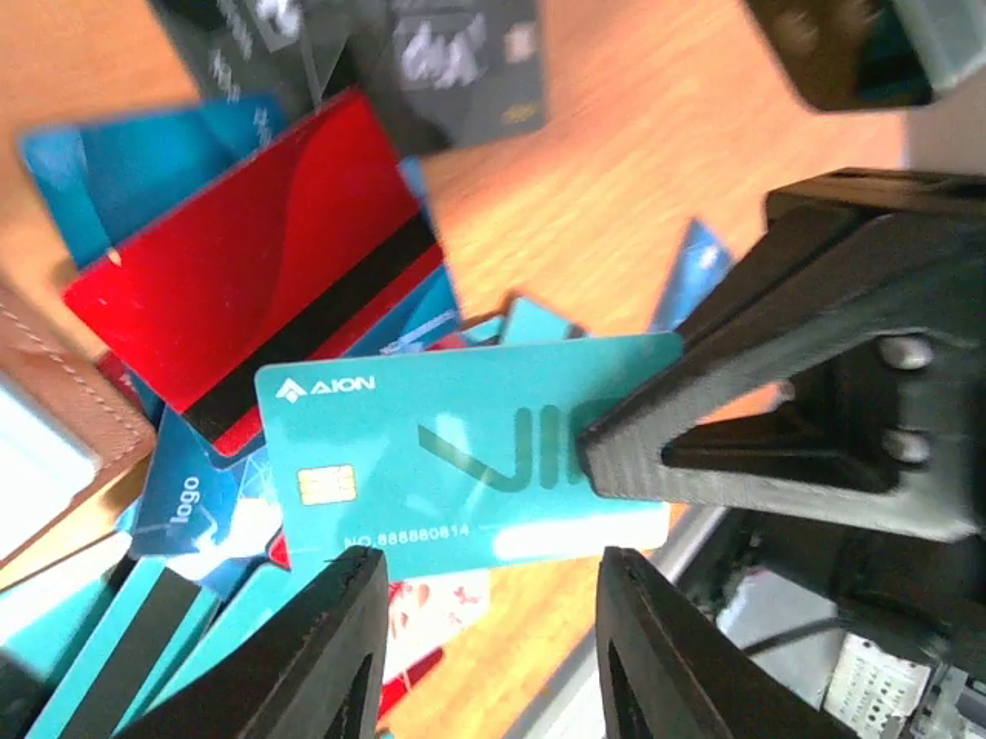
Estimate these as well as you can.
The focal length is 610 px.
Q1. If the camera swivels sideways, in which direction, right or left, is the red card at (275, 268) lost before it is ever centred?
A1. right

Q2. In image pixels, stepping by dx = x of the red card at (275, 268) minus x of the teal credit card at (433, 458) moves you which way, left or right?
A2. left

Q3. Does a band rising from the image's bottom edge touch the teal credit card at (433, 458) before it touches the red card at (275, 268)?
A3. yes

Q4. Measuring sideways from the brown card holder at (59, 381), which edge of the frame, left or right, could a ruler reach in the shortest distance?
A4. left

